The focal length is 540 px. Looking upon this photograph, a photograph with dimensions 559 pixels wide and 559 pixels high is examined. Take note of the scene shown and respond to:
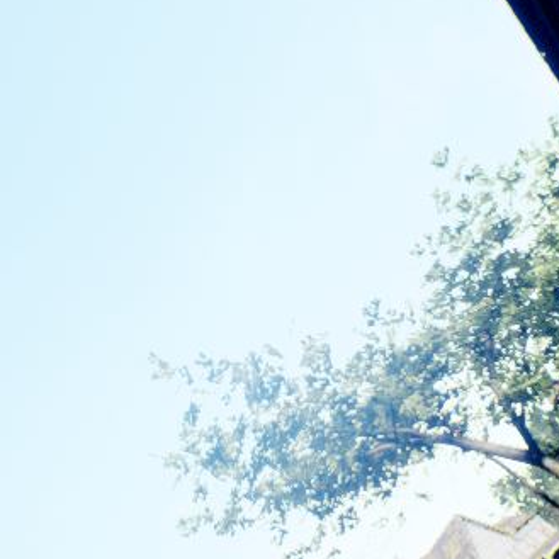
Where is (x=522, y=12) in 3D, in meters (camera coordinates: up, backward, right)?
(3.47, -7.70, 3.19)

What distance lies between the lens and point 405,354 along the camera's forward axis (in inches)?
707

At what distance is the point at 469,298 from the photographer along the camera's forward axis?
18.8m

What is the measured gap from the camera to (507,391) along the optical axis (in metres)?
15.8

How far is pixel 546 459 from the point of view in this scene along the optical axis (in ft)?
51.9

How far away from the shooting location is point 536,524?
61105 millimetres

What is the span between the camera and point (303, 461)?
19.6 meters

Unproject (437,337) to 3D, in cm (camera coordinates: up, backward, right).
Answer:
(-222, -2000, 567)

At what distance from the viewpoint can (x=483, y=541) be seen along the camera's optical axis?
52159 mm

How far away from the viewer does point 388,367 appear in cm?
1732
